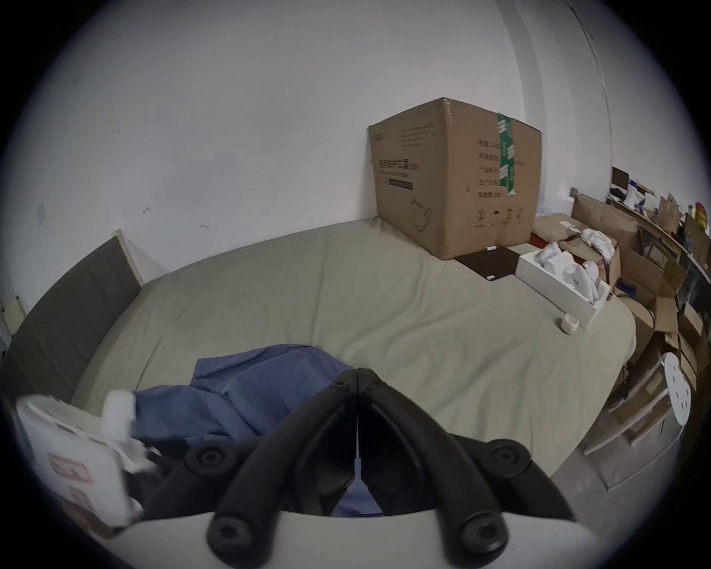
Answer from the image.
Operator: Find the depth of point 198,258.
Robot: about 36.7 inches
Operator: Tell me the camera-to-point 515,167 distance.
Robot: about 20.2 inches
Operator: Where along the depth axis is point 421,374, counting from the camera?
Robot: about 12.5 inches
